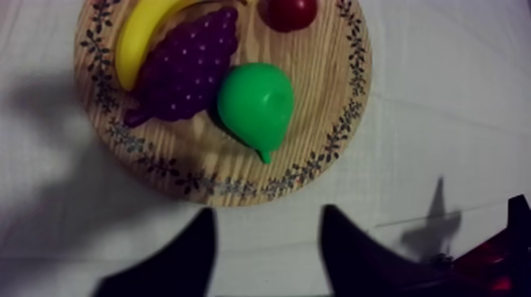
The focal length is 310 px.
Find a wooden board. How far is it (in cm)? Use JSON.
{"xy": [325, 82], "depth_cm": 33.9}
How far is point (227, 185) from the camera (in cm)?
29.9
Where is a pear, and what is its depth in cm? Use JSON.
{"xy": [255, 105], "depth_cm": 25.2}
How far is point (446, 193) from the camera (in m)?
0.458
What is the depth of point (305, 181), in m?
0.329
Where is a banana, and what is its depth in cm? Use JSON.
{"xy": [138, 36], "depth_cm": 22.9}
